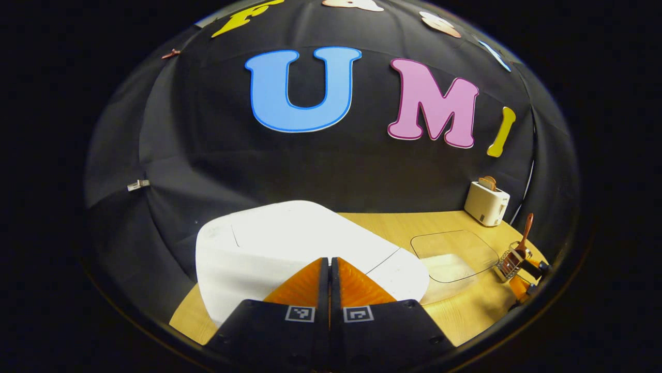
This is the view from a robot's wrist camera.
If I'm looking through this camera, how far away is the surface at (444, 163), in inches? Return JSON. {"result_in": 19.2}
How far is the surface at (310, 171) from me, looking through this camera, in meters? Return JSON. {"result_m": 0.515}
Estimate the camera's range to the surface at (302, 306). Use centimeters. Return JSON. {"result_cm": 6.2}
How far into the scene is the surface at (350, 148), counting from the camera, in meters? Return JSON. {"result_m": 0.474}
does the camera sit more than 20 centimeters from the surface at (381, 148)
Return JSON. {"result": true}
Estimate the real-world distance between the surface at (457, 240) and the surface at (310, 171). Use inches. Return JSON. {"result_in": 23.1}
